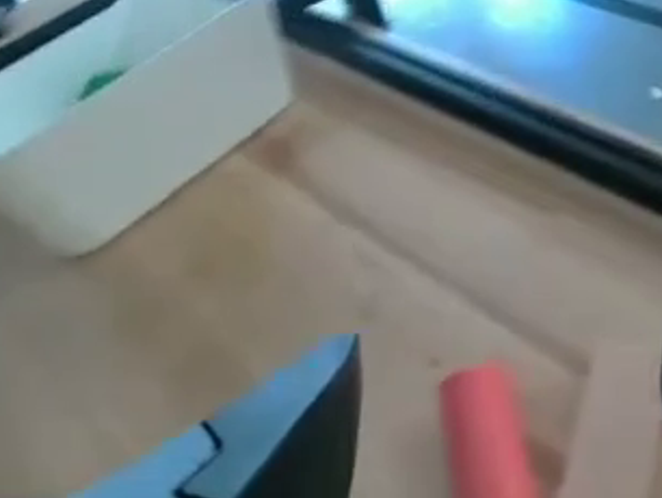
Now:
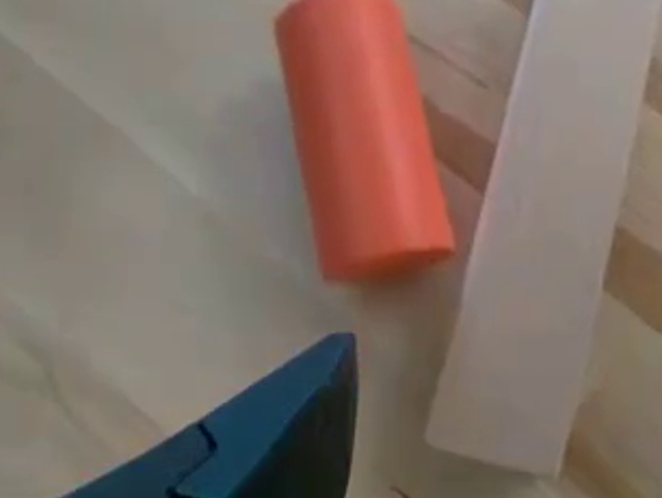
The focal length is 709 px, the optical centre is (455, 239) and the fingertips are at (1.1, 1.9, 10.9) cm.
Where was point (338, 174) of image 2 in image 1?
[472, 468]
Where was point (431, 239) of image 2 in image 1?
out of view
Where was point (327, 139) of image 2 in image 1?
[466, 448]
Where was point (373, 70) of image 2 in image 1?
[493, 408]
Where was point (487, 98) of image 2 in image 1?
[562, 430]
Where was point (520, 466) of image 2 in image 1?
out of view
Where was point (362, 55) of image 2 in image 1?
[488, 400]
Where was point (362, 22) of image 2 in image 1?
[489, 382]
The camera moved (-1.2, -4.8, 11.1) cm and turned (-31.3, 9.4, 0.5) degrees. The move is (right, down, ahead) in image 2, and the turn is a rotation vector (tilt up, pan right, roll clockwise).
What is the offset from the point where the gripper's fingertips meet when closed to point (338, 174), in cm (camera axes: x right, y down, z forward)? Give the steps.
Match in image 1: (472, 468)
Lens distortion: small
Corrected for the turn = (472, 468) rotated by (31.3, -9.4, -0.5) degrees = (353, 70)
Parallax in y = 70 − 174 = -104 px
Pixels from centre = 70 − 239 = -169 px
Depth = (focal length × move down − pixels from centre × move ahead) / parallax = (709 × (-4.8) − (-169) × 11.1) / (-104) = (-3403.2 − (-1875.9)) / (-104) = -1527.3 / (-104) = 14.7 cm
Right of the camera = (x − centre x) × depth / focal length = (338 − 455) × 14.7 / 709 = -2.4 cm
Down from the camera = (y − centre y) × depth / focal length = (174 − 239) × 14.7 / 709 = -1.3 cm
From the fingertips = (right, down, depth) − fingertips = (-2.4, -1.3, 14.7) − (1.1, 1.9, 10.9) = (-3.5, -3.2, 3.8) cm
Would the fingertips close on that exact spot? no
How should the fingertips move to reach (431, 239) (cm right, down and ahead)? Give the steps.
Match in image 1: out of view, so can't triangulate
Depth by eye ≈ 15.1 cm
Right of the camera = (x − centre x) × depth / focal length = (431 − 455) × 15.1 / 709 = -0.5 cm
Down from the camera = (y − centre y) × depth / focal length = (239 − 239) × 15.1 / 709 = 0.0 cm
From the fingertips = (right, down, depth) − fingertips = (-0.5, 0.0, 15.1) − (1.1, 1.9, 10.9) = (-1.6, -1.9, 4.2) cm
Would the fingertips close on that exact spot? no
